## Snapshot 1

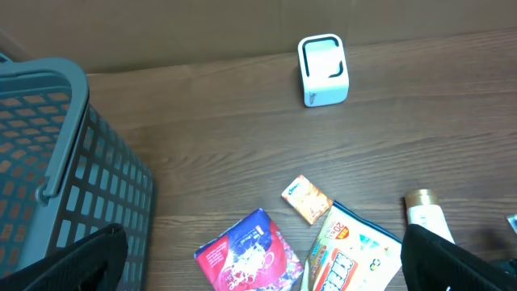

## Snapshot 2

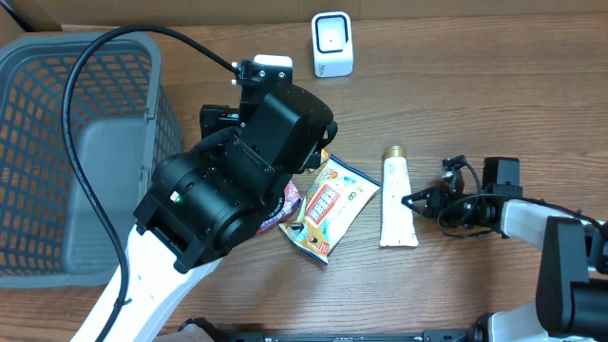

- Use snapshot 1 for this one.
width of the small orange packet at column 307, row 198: 73 mm
